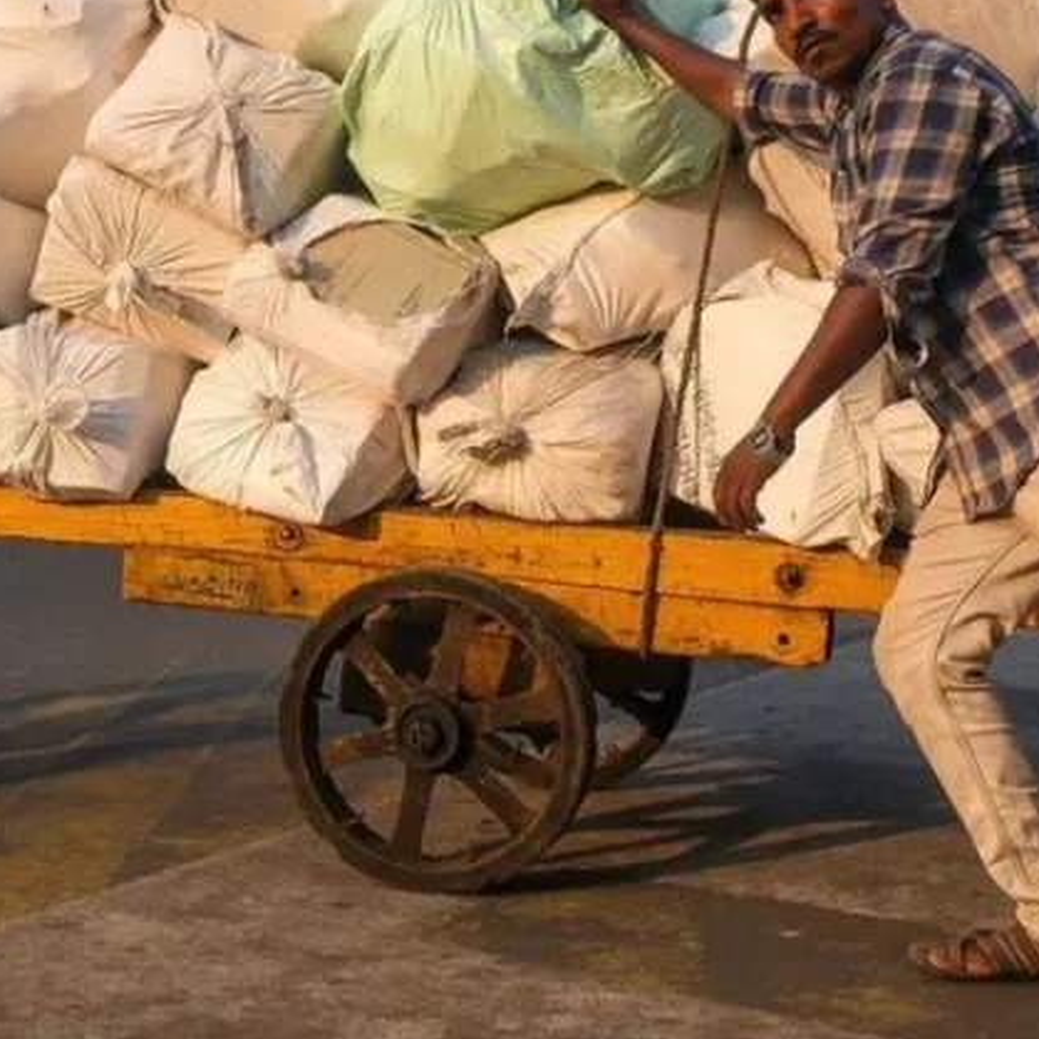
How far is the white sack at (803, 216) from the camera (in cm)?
404.3
